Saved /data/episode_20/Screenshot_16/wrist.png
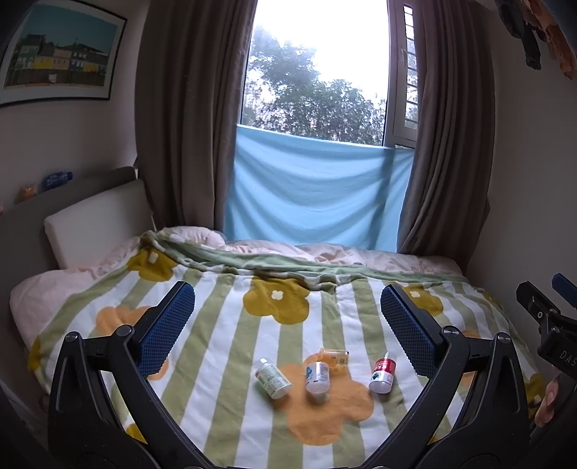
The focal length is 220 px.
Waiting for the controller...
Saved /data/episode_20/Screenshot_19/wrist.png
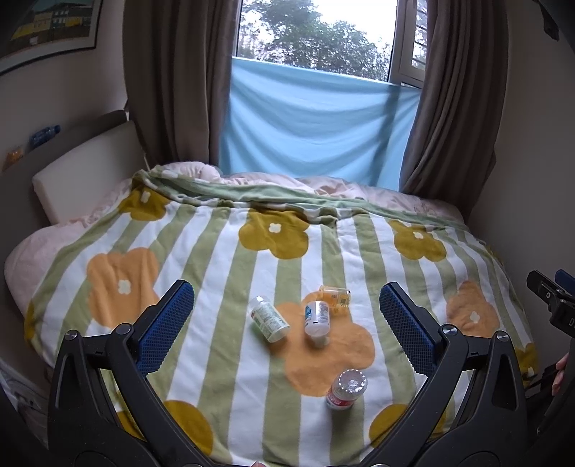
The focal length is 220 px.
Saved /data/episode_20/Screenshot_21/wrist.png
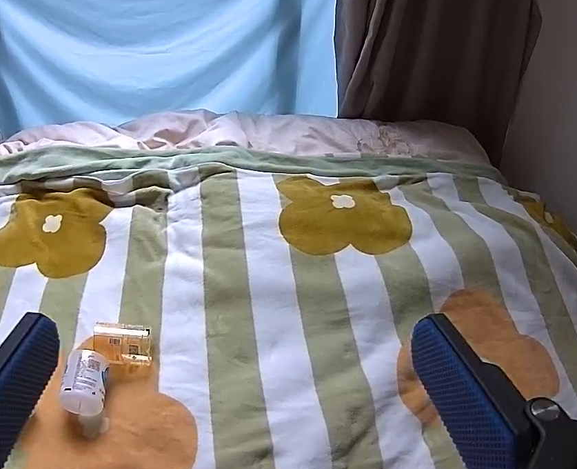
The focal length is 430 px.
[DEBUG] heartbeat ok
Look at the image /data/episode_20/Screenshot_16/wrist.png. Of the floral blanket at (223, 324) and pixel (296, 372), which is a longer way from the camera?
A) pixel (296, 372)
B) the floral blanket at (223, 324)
B)
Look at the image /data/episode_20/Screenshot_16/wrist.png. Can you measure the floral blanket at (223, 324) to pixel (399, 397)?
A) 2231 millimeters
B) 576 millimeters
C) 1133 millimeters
B)
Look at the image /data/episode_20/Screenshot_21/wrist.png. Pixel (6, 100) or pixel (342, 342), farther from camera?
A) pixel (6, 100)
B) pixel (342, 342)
A)
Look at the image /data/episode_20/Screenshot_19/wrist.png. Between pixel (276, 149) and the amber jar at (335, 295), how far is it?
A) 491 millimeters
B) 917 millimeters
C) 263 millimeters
B)
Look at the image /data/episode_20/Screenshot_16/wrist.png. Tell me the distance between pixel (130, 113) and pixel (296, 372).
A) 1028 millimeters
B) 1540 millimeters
B)
